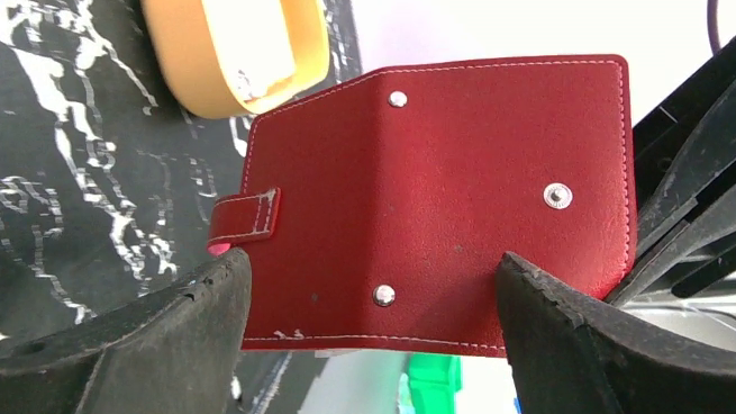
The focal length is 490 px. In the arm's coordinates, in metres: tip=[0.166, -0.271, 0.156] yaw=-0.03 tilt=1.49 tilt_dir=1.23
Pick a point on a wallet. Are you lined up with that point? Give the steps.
Wallet: at (444, 165)
Spot straight below the gripper: (2, 279)
Error right in the image ~ 0.008 m
Error up in the image ~ 0.032 m
Image right, in the arm's axes = (cos(yaw), sin(yaw)) = (cos(-0.03), sin(-0.03)) = (1.000, -0.030)
Image up, in the arm's axes = (-sin(yaw), cos(yaw)) = (0.030, 1.000)
Move = error right * image right + error up * image up = 0.008 * (1.000, -0.030) + 0.032 * (0.030, 1.000) = (0.009, 0.032) m
Target = tip + move = (0.166, -0.271) + (0.009, 0.032) = (0.175, -0.239) m
Length of the move = sqrt(0.009**2 + 0.032**2) = 0.033 m
Lined up (within 0.02 m)? 0.033 >= 0.02, so no
